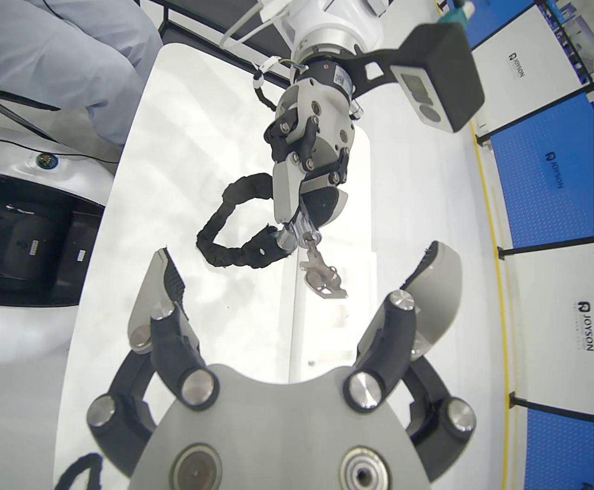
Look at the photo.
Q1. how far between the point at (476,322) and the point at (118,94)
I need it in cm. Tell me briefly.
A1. approx 277.2 cm

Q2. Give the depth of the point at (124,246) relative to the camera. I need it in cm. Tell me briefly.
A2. About 36.2 cm from the camera.

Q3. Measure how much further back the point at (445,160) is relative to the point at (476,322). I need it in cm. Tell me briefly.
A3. It's 33.7 cm farther away.

